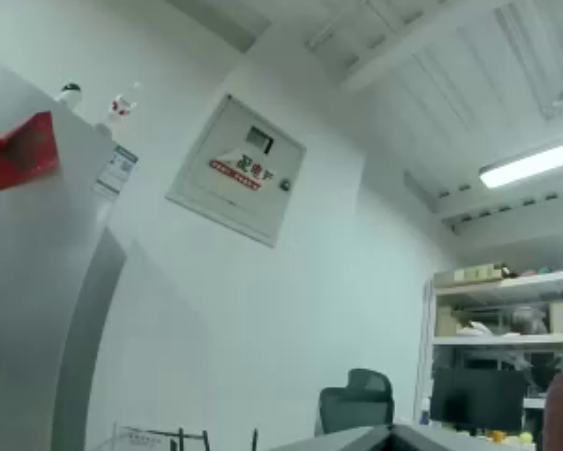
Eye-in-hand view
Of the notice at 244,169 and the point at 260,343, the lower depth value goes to the point at 260,343.
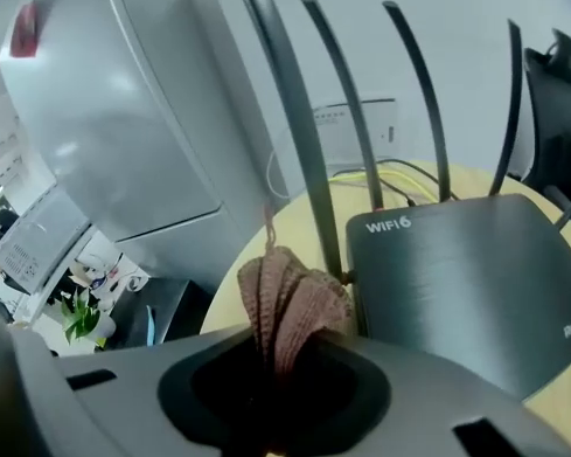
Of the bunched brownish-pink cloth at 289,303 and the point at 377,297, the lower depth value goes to the bunched brownish-pink cloth at 289,303.
